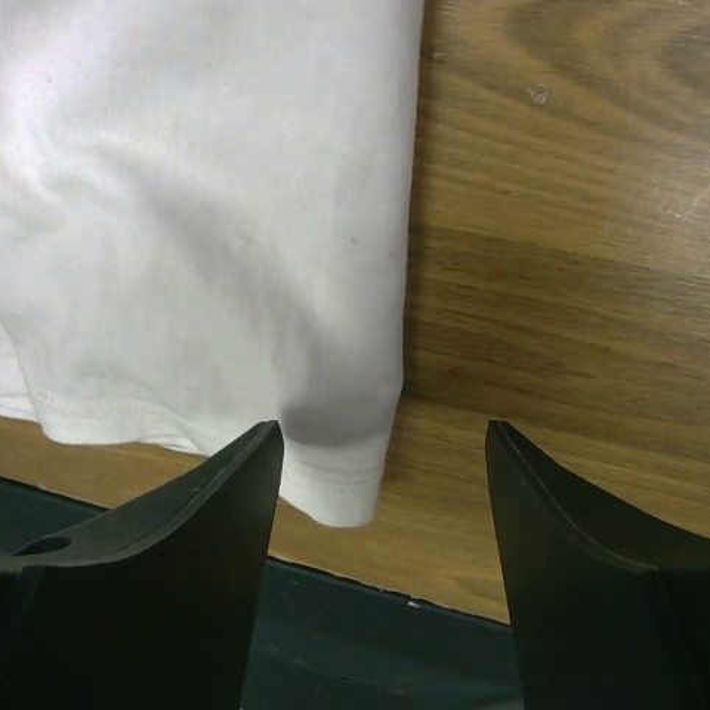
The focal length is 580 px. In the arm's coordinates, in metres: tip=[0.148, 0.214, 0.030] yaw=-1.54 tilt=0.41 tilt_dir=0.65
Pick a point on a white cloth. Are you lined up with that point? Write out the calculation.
White cloth: at (169, 181)
Where the gripper would land: (389, 417)
Error right in the picture ≈ -0.050 m
Error up in the picture ≈ 0.061 m
Picture right, in the arm's axes = (cos(yaw), sin(yaw)) = (cos(-1.54), sin(-1.54)) = (0.031, -1.000)
Picture up, in the arm's axes = (-sin(yaw), cos(yaw)) = (1.000, 0.031)
Move = error right × picture right + error up × picture up = -0.050 × (0.031, -1.000) + 0.061 × (1.000, 0.031) = (0.059, 0.052) m
Goal = tip + move = (0.148, 0.214) + (0.059, 0.052) = (0.207, 0.266) m
Distance to move = √(0.059² + 0.052²) = 0.079 m
Lined up (within 0.02 m)? 0.079 ≥ 0.02, so no
